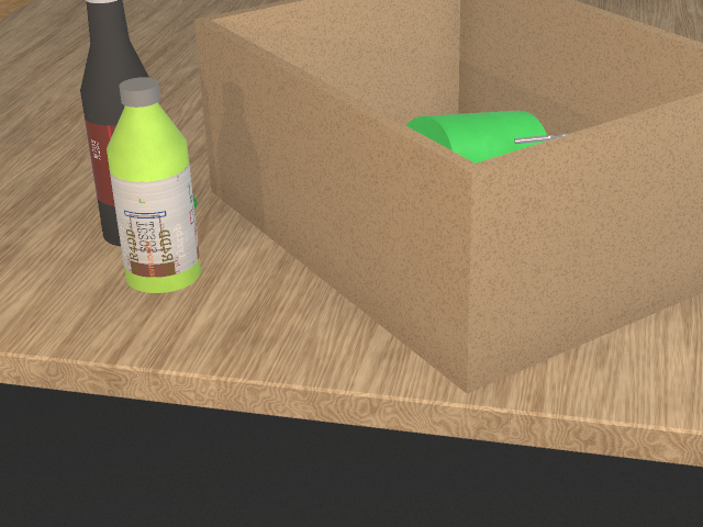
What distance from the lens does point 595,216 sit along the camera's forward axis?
790mm

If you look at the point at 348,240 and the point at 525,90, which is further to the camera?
the point at 525,90

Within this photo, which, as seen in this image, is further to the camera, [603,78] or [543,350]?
[603,78]

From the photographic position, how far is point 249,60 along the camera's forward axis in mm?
932

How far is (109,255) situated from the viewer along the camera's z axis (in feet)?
3.227

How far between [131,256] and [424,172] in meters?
0.283

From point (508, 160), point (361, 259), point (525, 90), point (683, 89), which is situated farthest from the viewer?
point (525, 90)

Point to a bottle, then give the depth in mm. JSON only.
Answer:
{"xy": [153, 193], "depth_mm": 881}

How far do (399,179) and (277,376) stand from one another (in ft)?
0.550

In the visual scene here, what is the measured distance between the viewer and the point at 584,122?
40.92 inches

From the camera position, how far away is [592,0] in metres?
1.588

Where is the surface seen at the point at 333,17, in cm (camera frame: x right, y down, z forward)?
(-1.7, -23.3, 107.0)

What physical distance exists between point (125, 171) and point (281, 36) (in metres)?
0.249

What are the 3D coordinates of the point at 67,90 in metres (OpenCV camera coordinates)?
(-0.336, -0.205, 1.340)

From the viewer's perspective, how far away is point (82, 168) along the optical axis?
114.4cm

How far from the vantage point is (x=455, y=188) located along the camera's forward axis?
72.9cm

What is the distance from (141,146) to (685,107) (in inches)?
15.88

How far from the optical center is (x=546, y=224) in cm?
76.5
